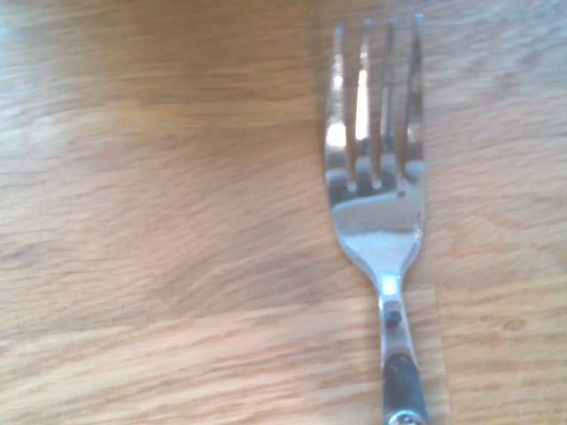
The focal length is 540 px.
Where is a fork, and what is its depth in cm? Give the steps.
Position in the image: (376, 210)
Opposite edges: (333, 221), (423, 219)
Span in pixels = sqrt((423 - 333)^2 + (221 - 219)^2) = 90 px
Physical span: about 2.3 cm
Distance from the camera = focal length * physical span / span in pixels = 540 * 2.3 / 90 = 13.8 cm
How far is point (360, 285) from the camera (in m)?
0.14
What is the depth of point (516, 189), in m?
0.14
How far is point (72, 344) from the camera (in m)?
0.14
